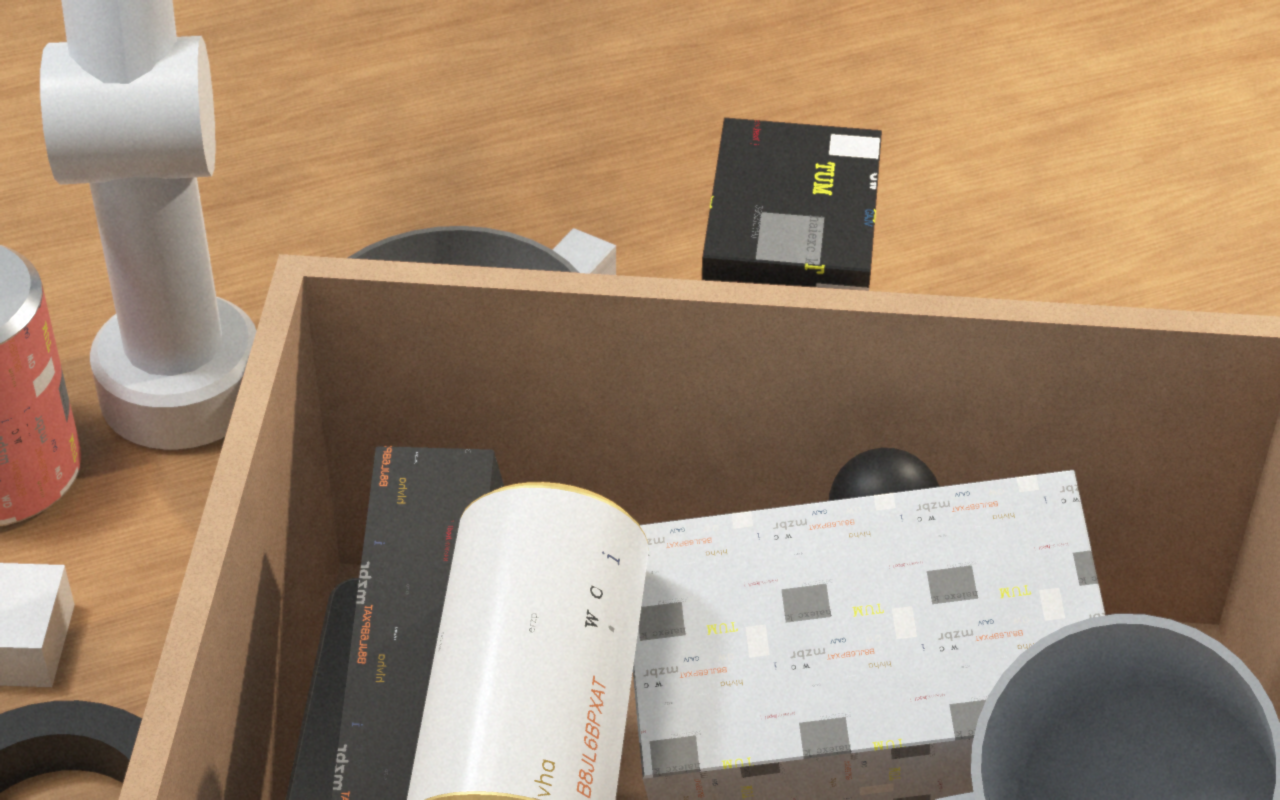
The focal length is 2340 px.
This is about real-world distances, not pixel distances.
The Euclidean distance from the spot at x=593, y=350 to the spot at x=985, y=185 measures 363 mm.
The nearer to the camera, of the spot at x=643, y=502 and the box located at x=848, y=637, is the box located at x=848, y=637.
The spot at x=6, y=330 and the box located at x=848, y=637 sit about 385 mm from each other.
